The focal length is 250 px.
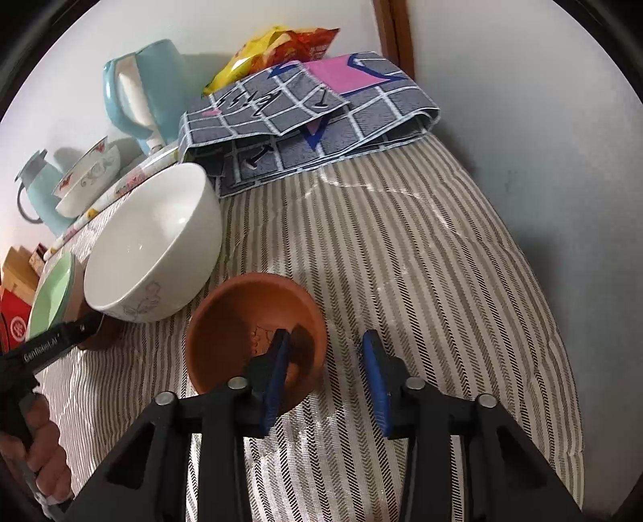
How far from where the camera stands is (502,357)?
0.103 meters

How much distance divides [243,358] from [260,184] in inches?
5.89

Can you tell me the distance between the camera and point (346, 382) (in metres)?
0.115

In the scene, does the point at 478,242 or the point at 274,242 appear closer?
the point at 478,242

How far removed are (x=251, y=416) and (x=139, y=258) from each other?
17.1 centimetres

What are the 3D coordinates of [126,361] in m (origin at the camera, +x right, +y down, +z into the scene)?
(-0.163, 0.072, 0.143)

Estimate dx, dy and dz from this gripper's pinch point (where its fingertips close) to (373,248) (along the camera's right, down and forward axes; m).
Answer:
(0.028, -0.052, 0.023)

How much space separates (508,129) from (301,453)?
1.220 ft

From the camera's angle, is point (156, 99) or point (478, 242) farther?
point (156, 99)

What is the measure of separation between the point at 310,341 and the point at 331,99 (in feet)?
0.728

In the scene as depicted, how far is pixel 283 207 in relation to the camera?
0.186 metres

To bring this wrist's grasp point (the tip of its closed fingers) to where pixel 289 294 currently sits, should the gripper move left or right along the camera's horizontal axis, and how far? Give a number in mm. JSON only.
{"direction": "left", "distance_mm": 19}

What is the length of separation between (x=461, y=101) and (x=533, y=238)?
0.229m

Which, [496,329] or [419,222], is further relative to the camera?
[419,222]

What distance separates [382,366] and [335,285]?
6.6cm

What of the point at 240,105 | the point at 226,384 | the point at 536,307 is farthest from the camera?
the point at 240,105

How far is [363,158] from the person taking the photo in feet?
0.657

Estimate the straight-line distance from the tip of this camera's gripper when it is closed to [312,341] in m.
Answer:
0.024

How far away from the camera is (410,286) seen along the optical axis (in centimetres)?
13.5

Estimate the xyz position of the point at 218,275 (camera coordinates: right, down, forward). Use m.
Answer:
(-0.077, 0.001, 0.165)

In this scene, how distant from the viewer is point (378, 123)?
7.21 inches

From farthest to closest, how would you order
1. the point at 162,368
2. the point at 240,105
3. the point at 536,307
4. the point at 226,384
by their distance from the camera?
1. the point at 240,105
2. the point at 162,368
3. the point at 536,307
4. the point at 226,384

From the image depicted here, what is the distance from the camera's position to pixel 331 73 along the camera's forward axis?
204mm

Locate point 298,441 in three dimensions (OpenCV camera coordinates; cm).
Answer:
(-1.4, 8.4, 10.3)

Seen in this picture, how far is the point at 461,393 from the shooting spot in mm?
100

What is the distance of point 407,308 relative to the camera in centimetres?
12.9

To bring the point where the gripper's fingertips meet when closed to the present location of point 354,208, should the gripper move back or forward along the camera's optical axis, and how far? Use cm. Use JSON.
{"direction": "forward", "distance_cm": 4.3}
